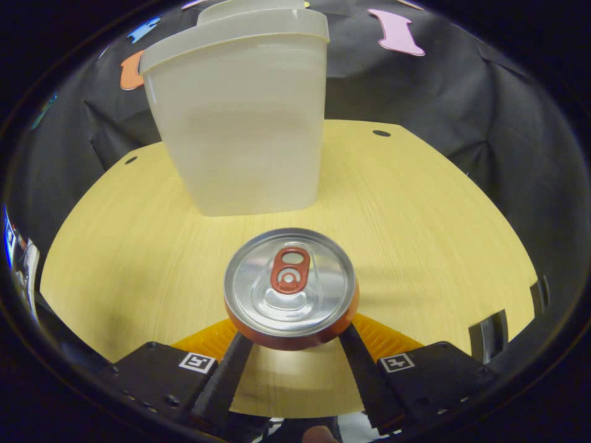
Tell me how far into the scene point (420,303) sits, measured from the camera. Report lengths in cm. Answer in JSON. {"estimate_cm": 15.7}
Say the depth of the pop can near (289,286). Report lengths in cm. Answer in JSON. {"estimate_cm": 9.2}
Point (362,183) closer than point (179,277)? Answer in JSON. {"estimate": false}
